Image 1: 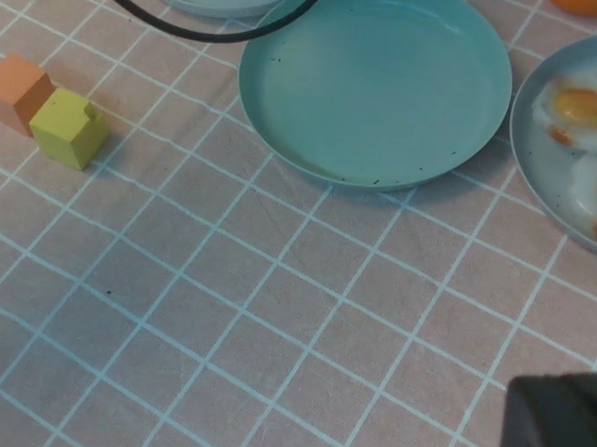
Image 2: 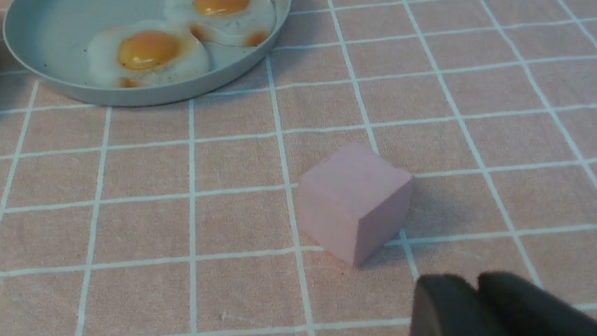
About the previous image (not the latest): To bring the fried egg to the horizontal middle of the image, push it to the left.
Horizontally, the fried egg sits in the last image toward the left.
